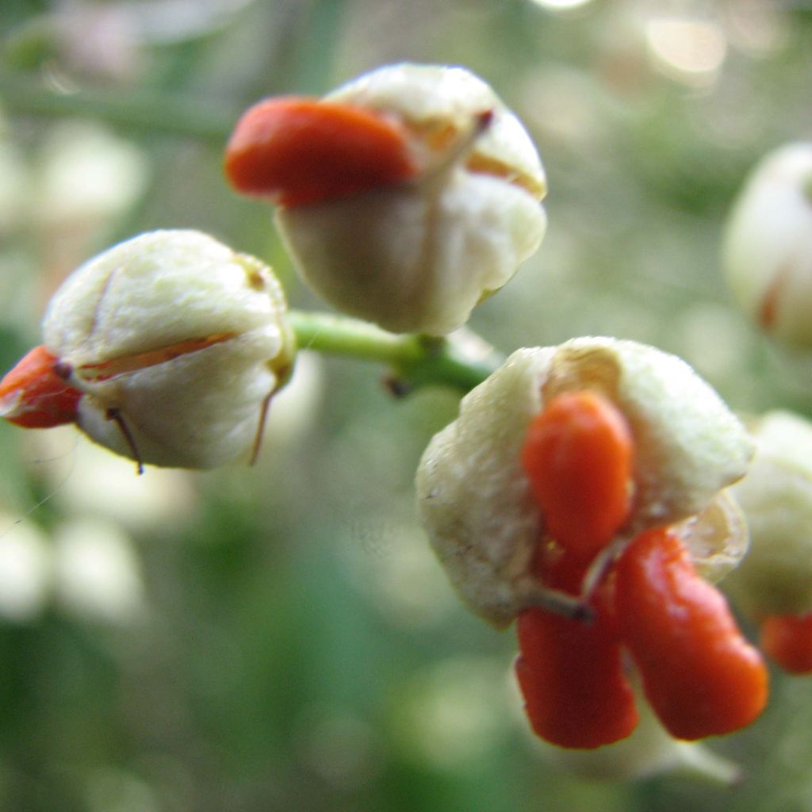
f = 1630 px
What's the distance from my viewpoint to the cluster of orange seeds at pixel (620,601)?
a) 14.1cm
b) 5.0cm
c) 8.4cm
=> b
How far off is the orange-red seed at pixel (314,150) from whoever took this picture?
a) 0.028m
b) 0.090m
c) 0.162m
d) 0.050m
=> d
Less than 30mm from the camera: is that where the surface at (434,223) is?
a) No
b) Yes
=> a
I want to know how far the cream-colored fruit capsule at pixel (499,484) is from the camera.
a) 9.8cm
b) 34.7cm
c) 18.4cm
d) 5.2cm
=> d
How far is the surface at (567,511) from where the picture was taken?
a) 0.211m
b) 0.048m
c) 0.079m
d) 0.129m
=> b
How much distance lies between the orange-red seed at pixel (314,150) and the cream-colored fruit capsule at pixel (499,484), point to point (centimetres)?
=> 1.2cm
